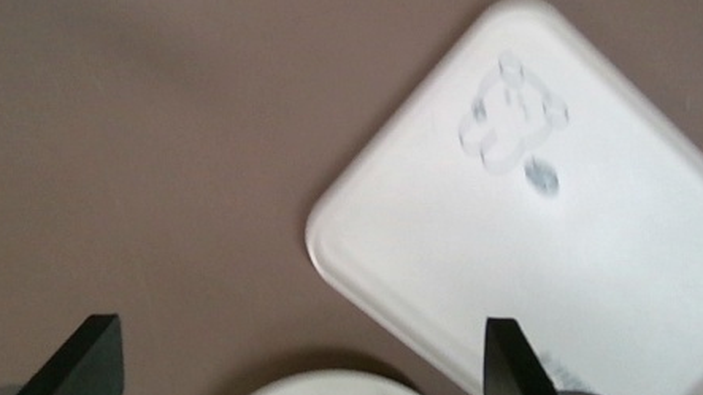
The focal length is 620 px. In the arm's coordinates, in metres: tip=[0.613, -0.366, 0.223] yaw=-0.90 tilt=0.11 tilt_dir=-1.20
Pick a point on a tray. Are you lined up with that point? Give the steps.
Tray: pixel (575, 227)
Where the gripper would land: (288, 177)
Gap right in the image ≈ 0.187 m
Gap up in the image ≈ -0.039 m
Image right, in the arm's axes = (cos(yaw), sin(yaw)) = (cos(-0.90), sin(-0.90)) = (0.622, -0.783)
Image up, in the arm's axes = (-sin(yaw), cos(yaw)) = (0.783, 0.622)
Move = gap right * image right + gap up * image up = 0.187 * (0.622, -0.783) + (-0.039) * (0.783, 0.622) = (0.086, -0.171) m
Goal = tip + move = (0.613, -0.366) + (0.086, -0.171) = (0.699, -0.537) m
Distance to move = sqrt(0.086^2 + (-0.171)^2) = 0.191 m
Lined up (within 0.02 m)? 0.191 >= 0.02, so no
